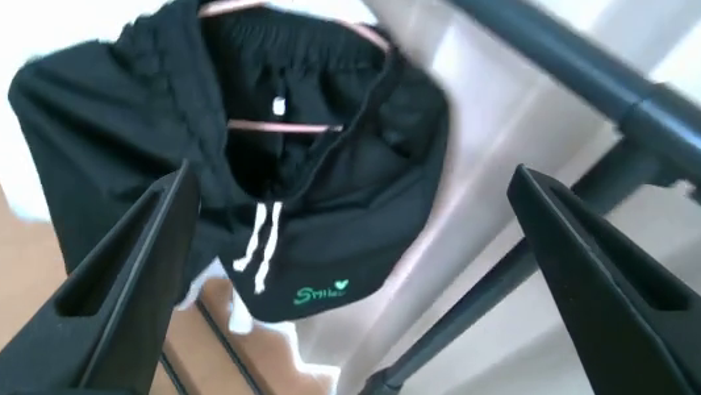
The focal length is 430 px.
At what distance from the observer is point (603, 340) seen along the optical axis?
4.44 inches

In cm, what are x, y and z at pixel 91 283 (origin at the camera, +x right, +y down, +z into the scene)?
(-6.4, 2.1, 10.0)

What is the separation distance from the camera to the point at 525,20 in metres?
0.205

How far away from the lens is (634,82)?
18.6 centimetres

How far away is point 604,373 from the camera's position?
4.46 inches

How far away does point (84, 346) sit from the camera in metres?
0.081

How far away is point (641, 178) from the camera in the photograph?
20.2 centimetres

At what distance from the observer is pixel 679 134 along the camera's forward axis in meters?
0.178

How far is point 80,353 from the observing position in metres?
0.080

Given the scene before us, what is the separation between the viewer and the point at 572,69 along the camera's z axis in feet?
0.652

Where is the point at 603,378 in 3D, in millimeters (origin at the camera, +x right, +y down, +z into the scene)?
(66, 47, 114)

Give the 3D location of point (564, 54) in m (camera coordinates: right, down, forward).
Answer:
(0.097, -0.065, 0.200)
